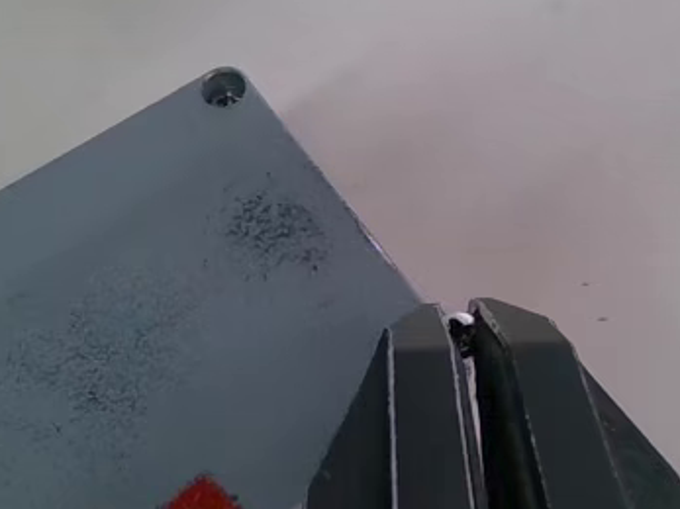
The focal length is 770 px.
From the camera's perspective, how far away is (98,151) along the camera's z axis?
0.133m

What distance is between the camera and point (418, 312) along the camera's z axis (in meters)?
0.095

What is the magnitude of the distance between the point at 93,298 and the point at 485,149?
0.108 metres

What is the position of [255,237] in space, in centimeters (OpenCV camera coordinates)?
(-1.3, -0.2, 12.0)

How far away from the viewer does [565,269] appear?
17.1 centimetres

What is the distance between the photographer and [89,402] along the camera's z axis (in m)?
0.111

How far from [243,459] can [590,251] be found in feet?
0.340

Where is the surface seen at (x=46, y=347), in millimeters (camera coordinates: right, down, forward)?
(-43, 14, 116)

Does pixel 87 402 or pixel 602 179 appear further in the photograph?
pixel 602 179

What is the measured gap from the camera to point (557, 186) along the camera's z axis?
18.3cm

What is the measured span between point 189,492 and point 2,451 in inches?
1.08

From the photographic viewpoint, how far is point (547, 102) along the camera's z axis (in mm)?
197

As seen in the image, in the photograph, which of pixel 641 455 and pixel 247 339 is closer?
pixel 641 455

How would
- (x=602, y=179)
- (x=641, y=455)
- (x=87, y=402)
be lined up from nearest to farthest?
(x=641, y=455) → (x=87, y=402) → (x=602, y=179)

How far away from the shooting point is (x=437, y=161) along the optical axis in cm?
19.1

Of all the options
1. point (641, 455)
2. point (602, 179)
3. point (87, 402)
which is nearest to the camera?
point (641, 455)

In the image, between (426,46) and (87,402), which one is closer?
(87,402)

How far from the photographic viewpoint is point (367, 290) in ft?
0.372

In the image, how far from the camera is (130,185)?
0.129 m

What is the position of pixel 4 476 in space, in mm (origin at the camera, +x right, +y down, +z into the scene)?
(-46, 30, 106)

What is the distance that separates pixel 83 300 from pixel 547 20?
0.150 meters
